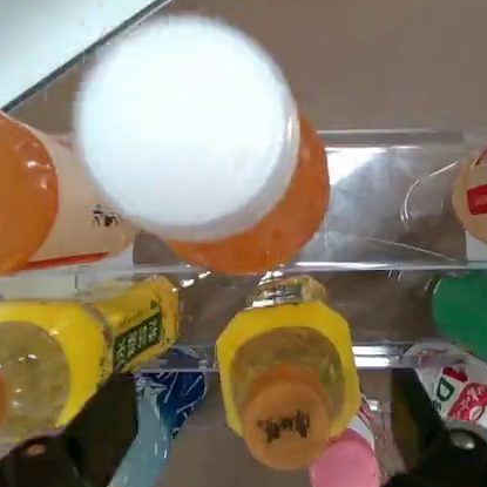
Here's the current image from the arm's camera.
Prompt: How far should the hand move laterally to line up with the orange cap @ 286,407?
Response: 0.3 inches right

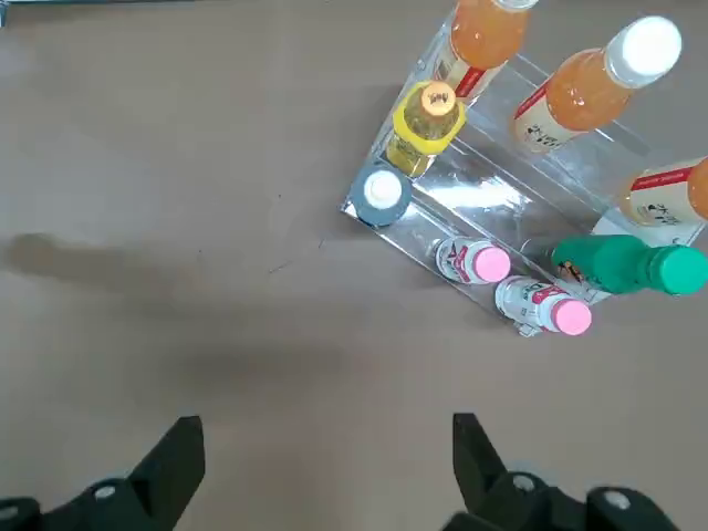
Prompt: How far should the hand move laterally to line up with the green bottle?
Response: 10.9 inches right

